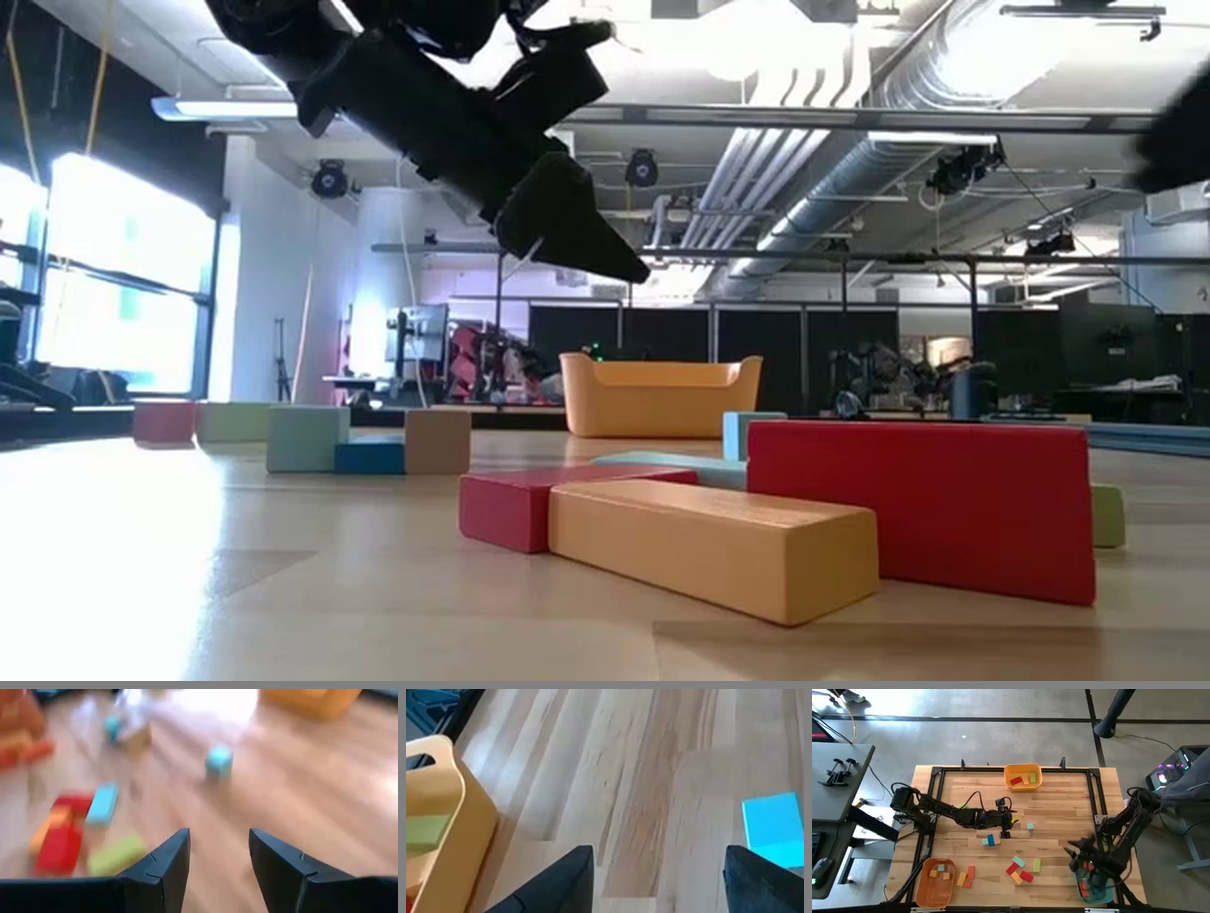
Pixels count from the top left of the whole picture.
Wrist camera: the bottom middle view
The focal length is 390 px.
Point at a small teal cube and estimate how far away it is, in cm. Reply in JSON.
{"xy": [775, 829], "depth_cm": 19.9}
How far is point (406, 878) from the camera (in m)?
0.320
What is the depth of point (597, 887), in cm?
25.8
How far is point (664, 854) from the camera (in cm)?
25.2
